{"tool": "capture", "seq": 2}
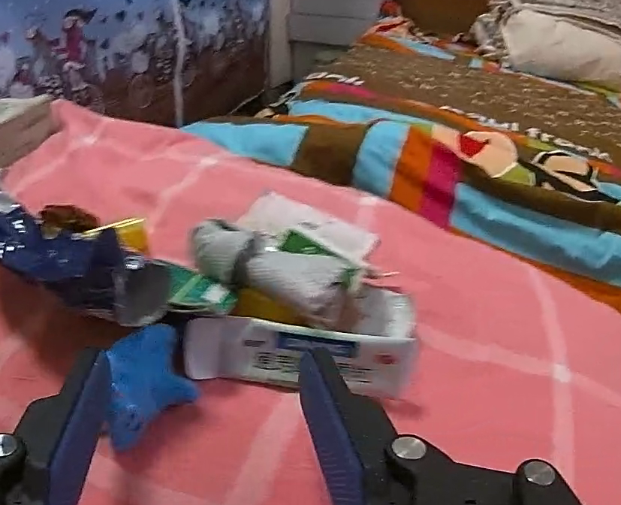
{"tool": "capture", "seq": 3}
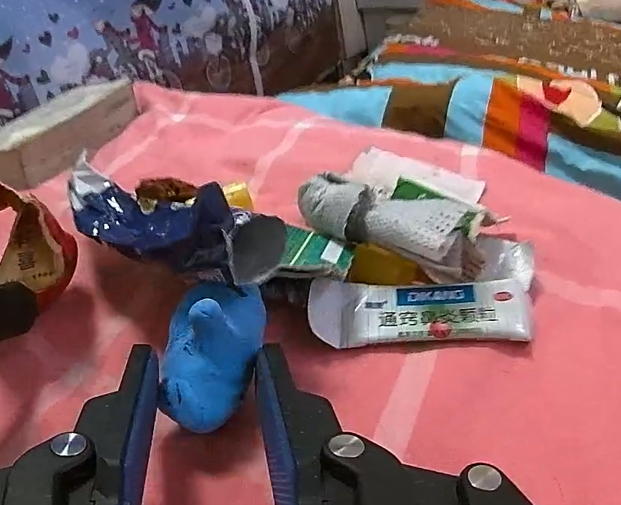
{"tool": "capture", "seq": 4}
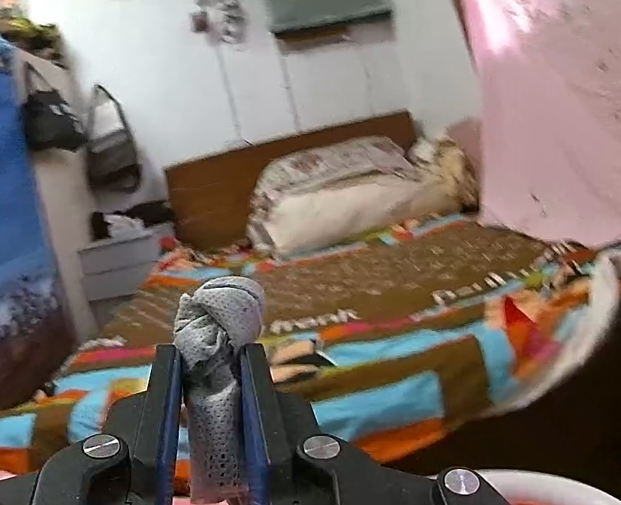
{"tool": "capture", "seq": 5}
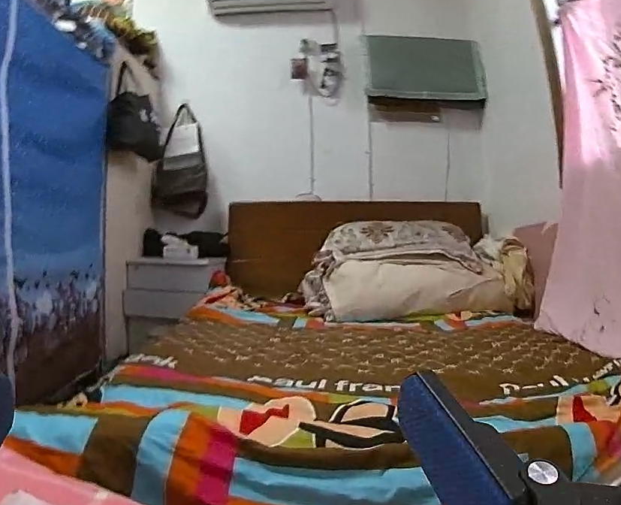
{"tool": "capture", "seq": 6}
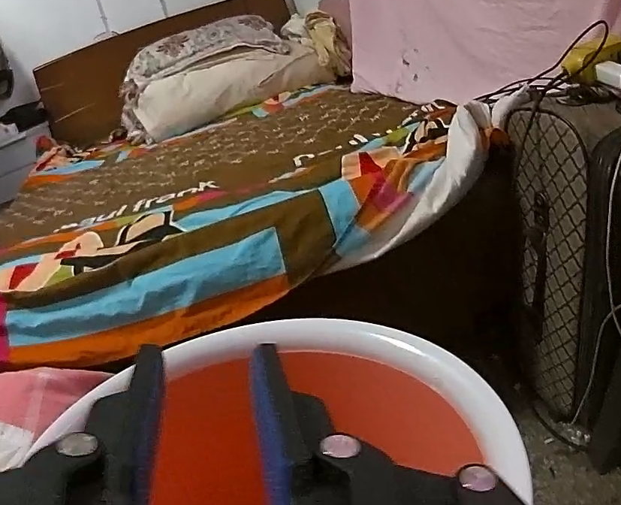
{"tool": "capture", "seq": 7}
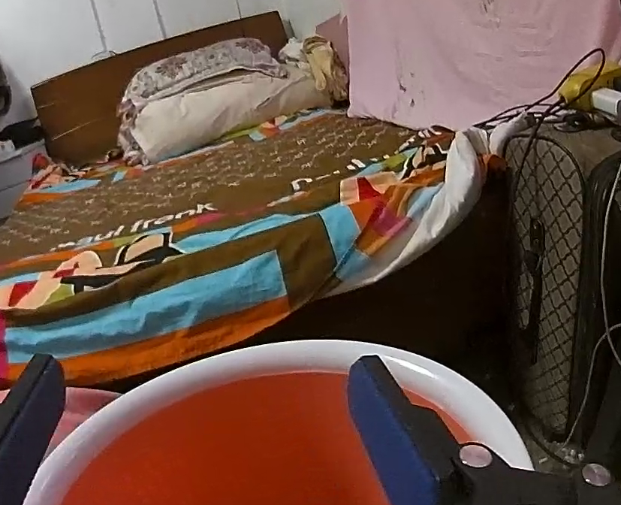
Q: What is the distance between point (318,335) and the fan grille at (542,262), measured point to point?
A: 34 cm
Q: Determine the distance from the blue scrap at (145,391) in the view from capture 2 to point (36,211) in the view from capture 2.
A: 17 cm
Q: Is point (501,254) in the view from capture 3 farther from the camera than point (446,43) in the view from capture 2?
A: No
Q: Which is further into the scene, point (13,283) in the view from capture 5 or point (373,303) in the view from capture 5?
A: Point (373,303) in the view from capture 5
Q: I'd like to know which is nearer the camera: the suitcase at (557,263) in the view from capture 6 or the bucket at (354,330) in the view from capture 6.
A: The bucket
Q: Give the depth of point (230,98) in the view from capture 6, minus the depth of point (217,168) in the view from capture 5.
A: -79 cm
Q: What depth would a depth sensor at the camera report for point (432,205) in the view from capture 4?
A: 198 cm
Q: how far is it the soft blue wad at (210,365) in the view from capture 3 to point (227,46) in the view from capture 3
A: 110 cm
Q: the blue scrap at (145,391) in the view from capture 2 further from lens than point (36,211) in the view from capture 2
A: No
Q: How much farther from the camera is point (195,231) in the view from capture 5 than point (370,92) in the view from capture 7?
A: 98 cm
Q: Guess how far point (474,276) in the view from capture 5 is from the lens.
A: 196 cm
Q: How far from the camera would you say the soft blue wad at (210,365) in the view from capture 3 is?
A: 11 cm
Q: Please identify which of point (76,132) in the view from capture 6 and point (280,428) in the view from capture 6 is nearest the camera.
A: Point (280,428) in the view from capture 6
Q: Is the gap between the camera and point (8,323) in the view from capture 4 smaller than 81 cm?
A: No
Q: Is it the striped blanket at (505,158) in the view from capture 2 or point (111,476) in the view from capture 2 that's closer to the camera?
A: Point (111,476) in the view from capture 2
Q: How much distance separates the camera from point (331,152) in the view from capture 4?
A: 213 cm
